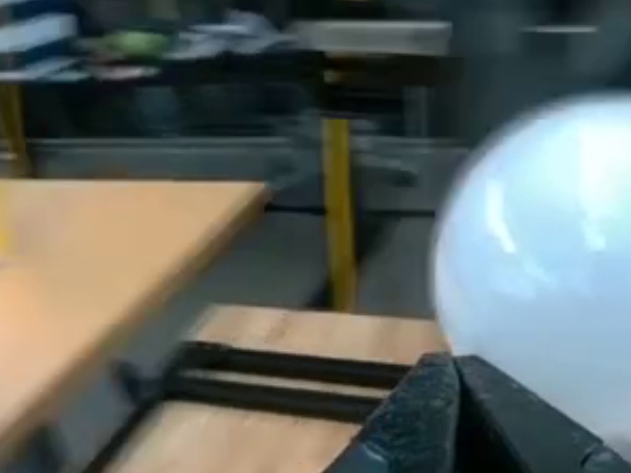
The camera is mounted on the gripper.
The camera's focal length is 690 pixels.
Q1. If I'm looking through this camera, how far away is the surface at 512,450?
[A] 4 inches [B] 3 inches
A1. B

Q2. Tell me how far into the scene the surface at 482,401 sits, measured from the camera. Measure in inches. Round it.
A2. 3 inches.

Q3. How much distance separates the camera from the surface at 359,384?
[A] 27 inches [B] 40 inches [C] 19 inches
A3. A

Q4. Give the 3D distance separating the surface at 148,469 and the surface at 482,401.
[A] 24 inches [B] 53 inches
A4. A

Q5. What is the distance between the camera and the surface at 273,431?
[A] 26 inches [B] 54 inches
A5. A

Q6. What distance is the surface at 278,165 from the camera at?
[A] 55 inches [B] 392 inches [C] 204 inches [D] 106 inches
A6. D

